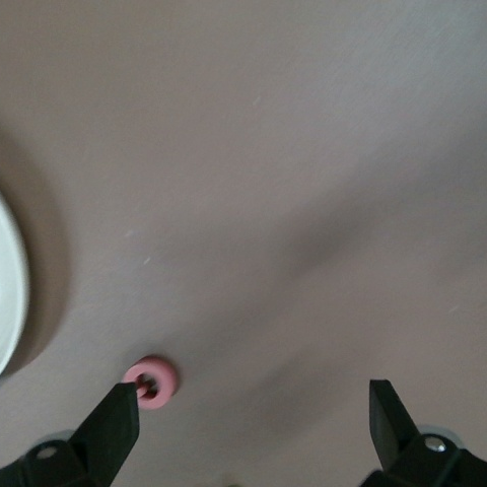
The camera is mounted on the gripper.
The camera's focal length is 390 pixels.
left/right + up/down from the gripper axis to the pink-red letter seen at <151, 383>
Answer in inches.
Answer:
Go 3in left and 2in down.
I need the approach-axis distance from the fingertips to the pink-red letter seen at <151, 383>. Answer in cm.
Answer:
Close to 10cm.
